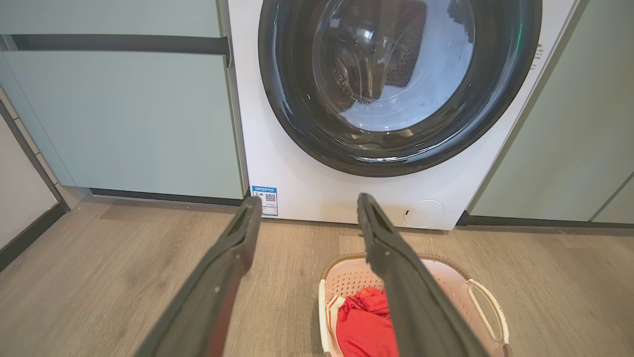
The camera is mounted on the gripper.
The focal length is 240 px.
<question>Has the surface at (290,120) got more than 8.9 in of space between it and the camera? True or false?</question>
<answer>true</answer>
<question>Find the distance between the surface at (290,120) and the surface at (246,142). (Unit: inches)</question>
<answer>5.3</answer>
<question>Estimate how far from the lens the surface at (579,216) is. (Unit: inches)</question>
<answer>28.1</answer>
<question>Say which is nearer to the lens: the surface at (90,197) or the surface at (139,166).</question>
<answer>surface at (139,166)</answer>
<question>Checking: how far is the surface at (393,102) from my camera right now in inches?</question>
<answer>20.6</answer>
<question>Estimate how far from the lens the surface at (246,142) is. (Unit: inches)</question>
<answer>22.6</answer>
